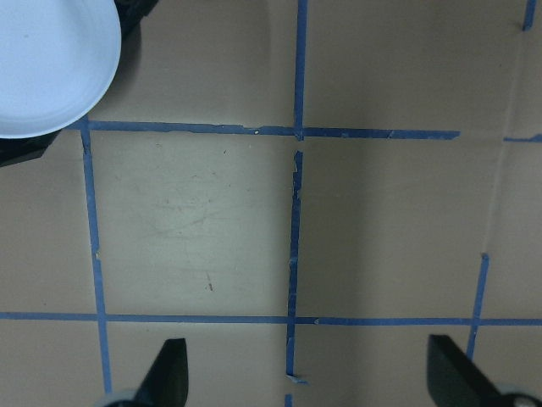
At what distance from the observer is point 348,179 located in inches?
18.06

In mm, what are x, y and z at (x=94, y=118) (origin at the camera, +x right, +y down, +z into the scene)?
(-198, -96, 436)

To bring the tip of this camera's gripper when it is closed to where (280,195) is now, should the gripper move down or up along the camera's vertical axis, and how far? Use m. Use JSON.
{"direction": "up", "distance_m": 0.069}

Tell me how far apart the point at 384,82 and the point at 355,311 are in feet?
0.920

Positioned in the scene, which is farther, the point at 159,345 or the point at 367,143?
the point at 159,345

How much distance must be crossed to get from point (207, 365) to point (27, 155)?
0.331 meters

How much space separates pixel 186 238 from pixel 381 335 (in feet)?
0.919

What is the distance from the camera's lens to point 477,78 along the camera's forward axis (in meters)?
0.432

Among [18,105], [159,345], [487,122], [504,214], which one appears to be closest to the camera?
[18,105]

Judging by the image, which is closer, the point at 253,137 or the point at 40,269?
the point at 253,137

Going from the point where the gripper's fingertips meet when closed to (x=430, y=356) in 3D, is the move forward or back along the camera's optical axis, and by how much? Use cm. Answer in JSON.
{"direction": "back", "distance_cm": 1.9}

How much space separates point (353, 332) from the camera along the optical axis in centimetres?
51.0

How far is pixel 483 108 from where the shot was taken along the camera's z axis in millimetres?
440

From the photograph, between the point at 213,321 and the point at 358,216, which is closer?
the point at 358,216

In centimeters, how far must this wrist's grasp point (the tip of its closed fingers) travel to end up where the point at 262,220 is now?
31.2

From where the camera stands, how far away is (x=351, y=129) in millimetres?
444

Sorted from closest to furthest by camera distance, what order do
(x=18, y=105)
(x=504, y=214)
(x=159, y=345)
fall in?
(x=18, y=105) → (x=504, y=214) → (x=159, y=345)

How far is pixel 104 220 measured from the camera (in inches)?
18.26

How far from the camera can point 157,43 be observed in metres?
0.417

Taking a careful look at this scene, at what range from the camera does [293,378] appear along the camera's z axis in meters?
0.526

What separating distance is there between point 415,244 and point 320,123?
0.621 feet

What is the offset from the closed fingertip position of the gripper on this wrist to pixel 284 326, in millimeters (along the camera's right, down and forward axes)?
(3, 99, 345)

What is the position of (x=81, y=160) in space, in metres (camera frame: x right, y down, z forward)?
(-0.218, -0.051, 0.446)

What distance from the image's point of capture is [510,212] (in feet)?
1.550

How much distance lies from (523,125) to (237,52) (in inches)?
13.07

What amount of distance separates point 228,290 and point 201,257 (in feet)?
0.177

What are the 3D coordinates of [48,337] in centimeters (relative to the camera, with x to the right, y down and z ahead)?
(-28.7, 16.8, 50.0)
